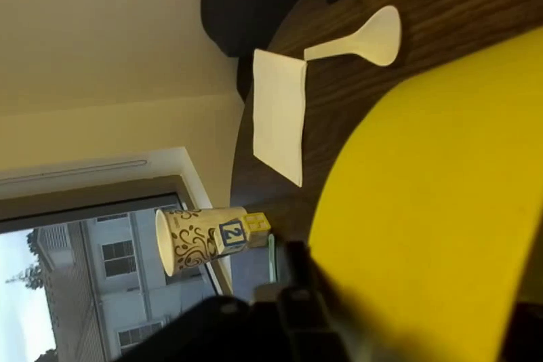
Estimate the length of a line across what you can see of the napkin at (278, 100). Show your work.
Physical span ≈ 12.3 cm
Opposite edges: (276, 170), (280, 55)
Apparent span = √((280 - 276)² + (170 - 55)²) = 115 px
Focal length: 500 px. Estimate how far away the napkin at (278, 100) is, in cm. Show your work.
Depth = focal length · physical span / apparent span = 500 · 12.3 / 115 = 53.5 cm
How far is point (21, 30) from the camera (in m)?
1.548
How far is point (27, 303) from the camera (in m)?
1.557
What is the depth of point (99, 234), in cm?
170.2
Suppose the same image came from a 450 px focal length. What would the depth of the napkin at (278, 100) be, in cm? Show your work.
Depth = focal length · physical span / apparent span = 450 · 12.3 / 115 = 48.1 cm
